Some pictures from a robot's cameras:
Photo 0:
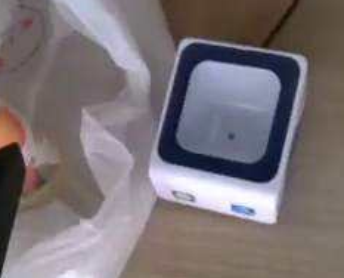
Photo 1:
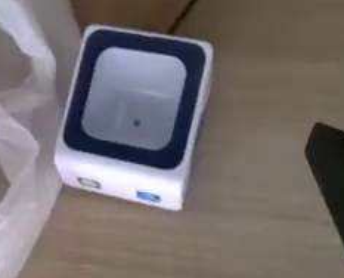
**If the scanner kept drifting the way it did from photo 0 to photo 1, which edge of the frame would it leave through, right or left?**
left

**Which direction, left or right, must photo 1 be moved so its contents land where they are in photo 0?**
right

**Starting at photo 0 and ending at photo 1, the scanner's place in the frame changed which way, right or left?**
left

